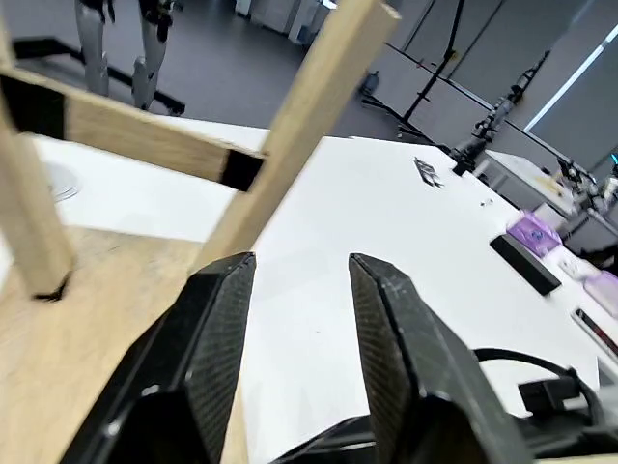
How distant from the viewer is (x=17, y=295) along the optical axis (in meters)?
0.187

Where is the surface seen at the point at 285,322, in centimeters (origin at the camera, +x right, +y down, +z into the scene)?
(-2.2, 6.8, 26.4)

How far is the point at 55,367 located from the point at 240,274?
0.168 meters

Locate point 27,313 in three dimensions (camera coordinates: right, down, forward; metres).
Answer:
(-0.178, 0.042, 0.183)

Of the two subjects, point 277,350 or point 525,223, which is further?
point 525,223

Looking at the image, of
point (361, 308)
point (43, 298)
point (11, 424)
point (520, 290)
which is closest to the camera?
point (361, 308)

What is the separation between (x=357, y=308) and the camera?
0.086 m

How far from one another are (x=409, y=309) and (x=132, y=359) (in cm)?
5.7

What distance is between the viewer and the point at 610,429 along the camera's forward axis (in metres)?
0.118

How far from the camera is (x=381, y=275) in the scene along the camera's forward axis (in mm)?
75

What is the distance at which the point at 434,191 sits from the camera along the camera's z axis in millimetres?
713

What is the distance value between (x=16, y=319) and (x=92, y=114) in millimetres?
140

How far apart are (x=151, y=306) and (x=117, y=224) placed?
0.092 meters

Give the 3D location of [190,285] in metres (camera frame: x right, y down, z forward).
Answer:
(-0.029, 0.009, 0.070)

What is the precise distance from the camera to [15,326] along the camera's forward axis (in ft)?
0.573

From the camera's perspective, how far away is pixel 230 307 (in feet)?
0.240

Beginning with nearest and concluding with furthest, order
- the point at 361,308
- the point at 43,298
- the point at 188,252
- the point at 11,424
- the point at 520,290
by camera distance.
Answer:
the point at 361,308, the point at 11,424, the point at 43,298, the point at 188,252, the point at 520,290

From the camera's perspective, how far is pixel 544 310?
523mm

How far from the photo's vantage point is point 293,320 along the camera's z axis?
0.268m

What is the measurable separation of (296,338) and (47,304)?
17.9 centimetres

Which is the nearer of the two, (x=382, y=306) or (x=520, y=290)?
(x=382, y=306)

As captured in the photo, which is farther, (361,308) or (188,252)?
(188,252)

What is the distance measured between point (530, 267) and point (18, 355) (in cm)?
73.3
